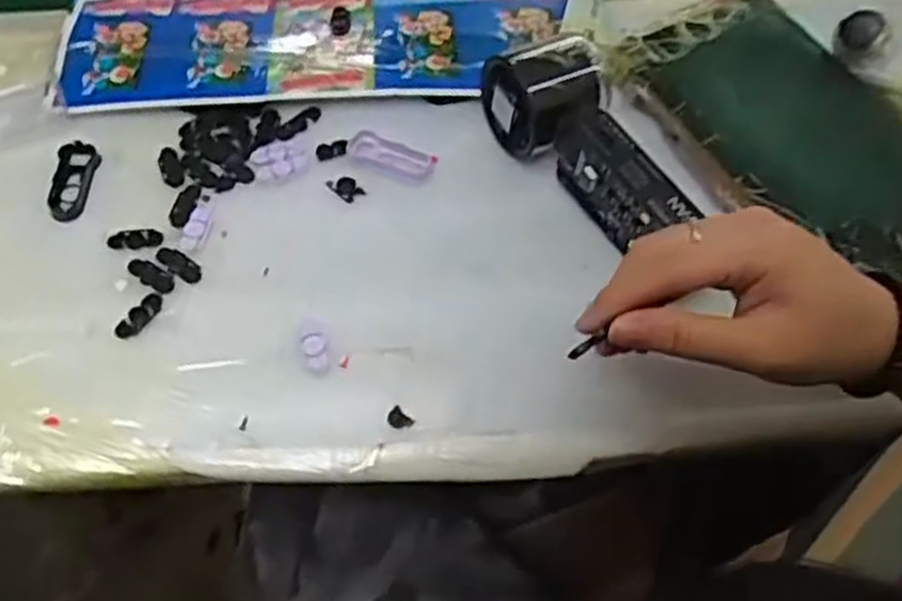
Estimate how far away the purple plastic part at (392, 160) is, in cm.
49.3
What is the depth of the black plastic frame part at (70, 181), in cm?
48.5
